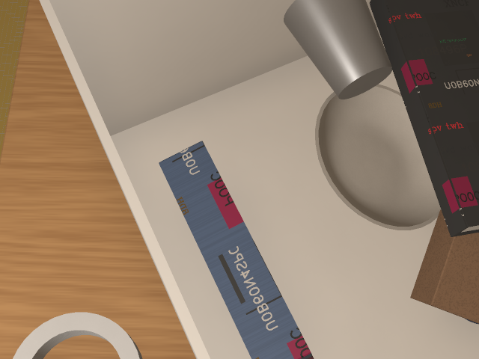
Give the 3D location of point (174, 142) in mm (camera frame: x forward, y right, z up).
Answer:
(586, -61, 35)

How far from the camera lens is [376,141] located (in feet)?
1.708

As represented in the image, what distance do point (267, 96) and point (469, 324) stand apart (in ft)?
0.908

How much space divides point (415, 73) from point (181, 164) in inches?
7.25

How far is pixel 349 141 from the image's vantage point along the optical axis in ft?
1.670

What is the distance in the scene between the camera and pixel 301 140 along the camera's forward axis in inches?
23.16

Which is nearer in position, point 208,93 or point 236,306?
point 236,306

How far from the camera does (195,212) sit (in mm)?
457

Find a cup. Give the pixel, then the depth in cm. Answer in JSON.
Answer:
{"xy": [340, 43], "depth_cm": 45.9}

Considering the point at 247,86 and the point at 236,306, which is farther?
the point at 247,86

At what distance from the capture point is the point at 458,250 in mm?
453

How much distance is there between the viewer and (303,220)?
556 millimetres

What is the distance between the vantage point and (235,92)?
60.9cm

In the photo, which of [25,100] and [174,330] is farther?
[25,100]

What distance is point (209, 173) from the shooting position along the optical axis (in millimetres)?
466

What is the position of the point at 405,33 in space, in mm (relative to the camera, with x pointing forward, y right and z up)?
(458, 123, 108)

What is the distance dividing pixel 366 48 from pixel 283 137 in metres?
0.153

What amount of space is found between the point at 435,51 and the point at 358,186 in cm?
11.8
